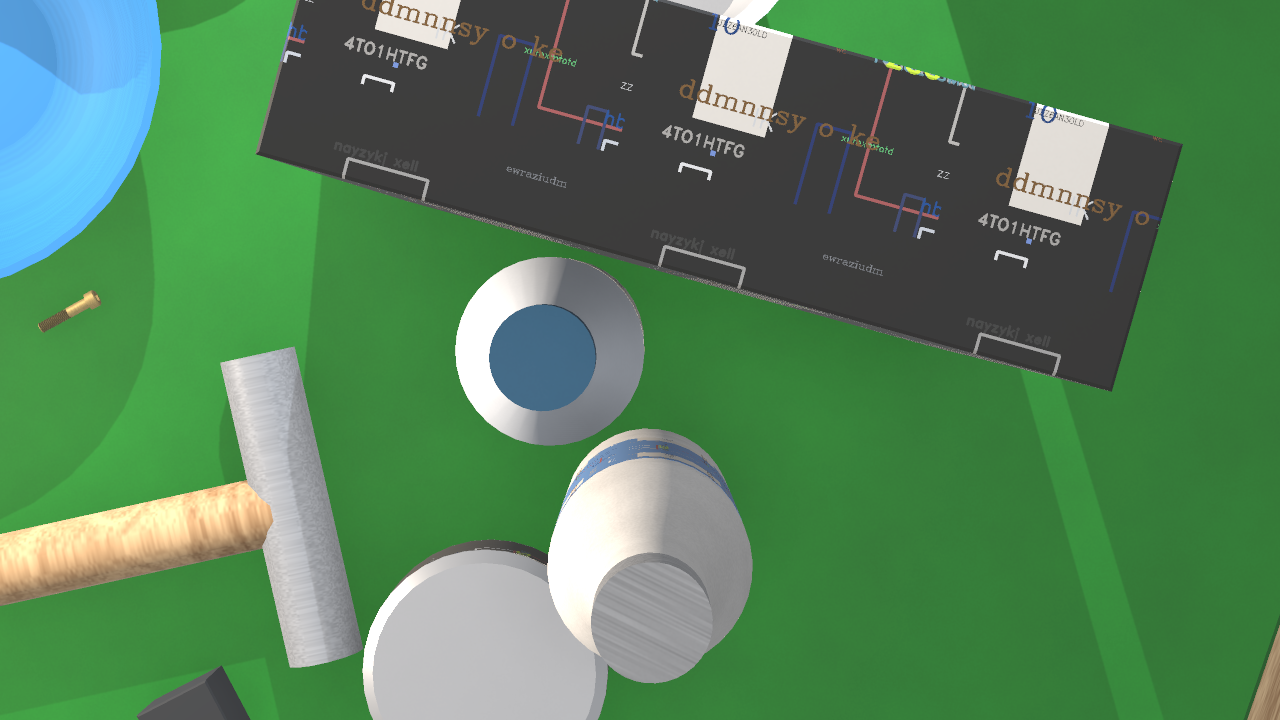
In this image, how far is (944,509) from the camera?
2.375 feet

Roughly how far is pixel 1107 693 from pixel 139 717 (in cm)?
34.5

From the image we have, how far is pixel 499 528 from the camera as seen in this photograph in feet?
2.38

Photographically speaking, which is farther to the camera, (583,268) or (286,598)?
(286,598)

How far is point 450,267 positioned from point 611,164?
0.29 metres

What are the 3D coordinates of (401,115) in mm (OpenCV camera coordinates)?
(-52, -53, 437)

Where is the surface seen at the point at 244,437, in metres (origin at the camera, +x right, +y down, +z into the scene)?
(-0.138, 0.027, 0.699)

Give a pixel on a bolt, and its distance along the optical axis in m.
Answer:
(71, 311), 0.716 m

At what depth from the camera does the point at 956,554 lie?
28.53 inches

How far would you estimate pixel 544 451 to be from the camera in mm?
723

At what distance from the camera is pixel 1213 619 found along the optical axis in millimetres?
726

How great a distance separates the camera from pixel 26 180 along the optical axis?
711mm

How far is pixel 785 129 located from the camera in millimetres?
437

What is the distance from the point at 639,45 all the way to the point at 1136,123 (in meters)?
0.33

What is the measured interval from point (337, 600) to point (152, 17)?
0.687 feet

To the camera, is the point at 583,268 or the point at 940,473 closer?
the point at 583,268

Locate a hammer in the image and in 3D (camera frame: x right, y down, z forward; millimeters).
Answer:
[220,522], at (-146, 57, 699)

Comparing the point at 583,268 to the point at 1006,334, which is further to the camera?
the point at 583,268

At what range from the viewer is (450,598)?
2.264 feet
